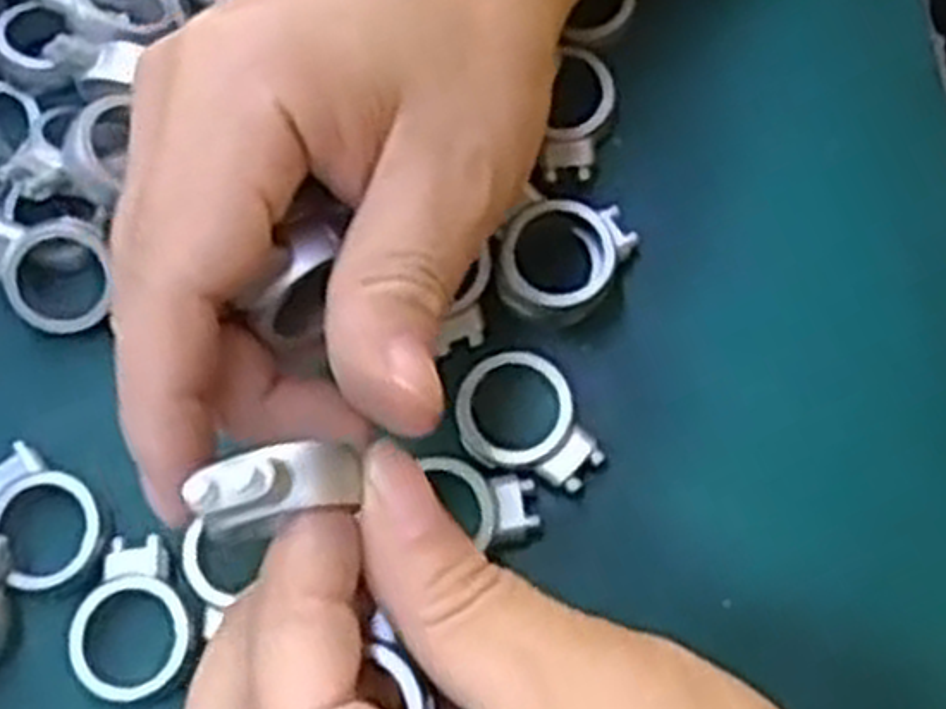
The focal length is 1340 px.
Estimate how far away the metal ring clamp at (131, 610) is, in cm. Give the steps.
Opposite edges: (121, 539), (121, 707)
True size ≈ 3.6 cm
Size in the image = 707 - 539 = 168 px
Distance = focal length × true size / size in the image = 1340 × 3.6 / 168 = 28.7 cm
